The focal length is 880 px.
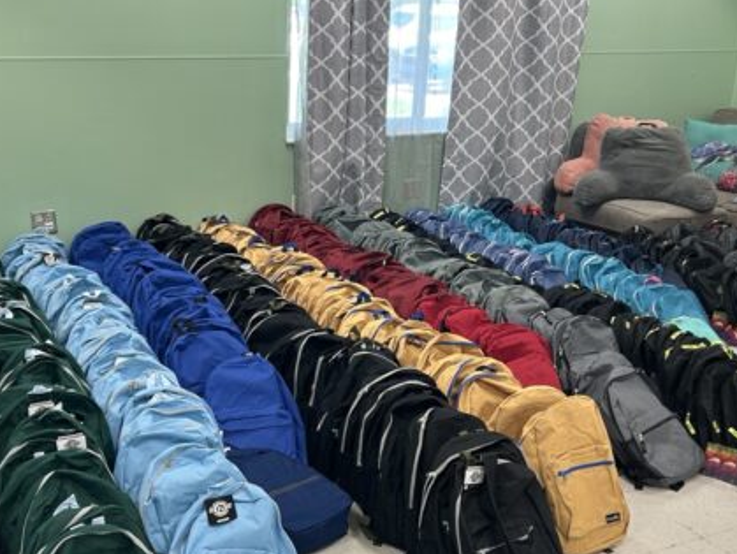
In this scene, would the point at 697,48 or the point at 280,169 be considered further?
the point at 697,48

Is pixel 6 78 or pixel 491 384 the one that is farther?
pixel 6 78

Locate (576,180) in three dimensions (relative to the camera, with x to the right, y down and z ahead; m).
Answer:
(1.26, -0.58, 5.55)

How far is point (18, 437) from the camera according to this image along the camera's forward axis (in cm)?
233

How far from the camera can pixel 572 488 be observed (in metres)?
2.62

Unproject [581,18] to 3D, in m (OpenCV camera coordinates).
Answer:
(1.26, -1.54, 5.54)

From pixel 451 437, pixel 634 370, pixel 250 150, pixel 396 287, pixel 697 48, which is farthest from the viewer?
pixel 697 48

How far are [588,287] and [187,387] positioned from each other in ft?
7.33

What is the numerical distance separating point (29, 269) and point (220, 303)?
0.98 metres

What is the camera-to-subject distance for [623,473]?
313 centimetres

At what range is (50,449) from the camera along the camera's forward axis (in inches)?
90.0

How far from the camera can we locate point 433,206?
18.2 feet

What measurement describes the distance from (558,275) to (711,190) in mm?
1520

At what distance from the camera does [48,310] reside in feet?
11.7

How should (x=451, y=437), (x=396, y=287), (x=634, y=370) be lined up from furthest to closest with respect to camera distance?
(x=396, y=287) > (x=634, y=370) > (x=451, y=437)

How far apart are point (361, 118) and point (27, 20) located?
183 cm

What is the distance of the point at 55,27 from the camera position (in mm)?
4135

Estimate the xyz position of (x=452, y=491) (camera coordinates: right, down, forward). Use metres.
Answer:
(0.23, 0.58, 2.34)

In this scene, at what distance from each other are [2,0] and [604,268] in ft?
10.3

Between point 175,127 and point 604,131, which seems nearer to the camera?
point 175,127

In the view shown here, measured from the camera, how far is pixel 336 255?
13.9 feet

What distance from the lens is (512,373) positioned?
312 cm

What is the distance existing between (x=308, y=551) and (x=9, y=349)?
1201 millimetres
